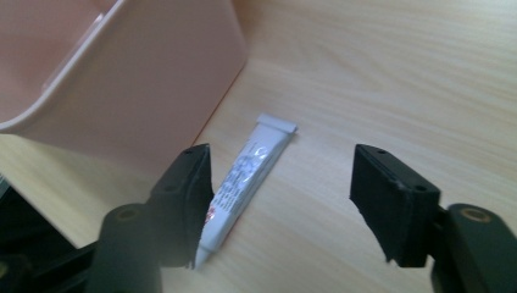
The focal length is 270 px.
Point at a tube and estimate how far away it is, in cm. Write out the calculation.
Location: (244, 177)
Opposite edges: (194, 268), (279, 121)
Apparent span = √((279 - 194)² + (268 - 121)²) = 170 px
True span ≈ 13.1 cm
Distance = focal length · true span / apparent span = 270 · 13.1 / 170 = 20.8 cm
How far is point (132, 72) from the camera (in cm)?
14.3
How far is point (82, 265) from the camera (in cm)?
6.1
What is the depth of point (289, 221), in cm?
19.7
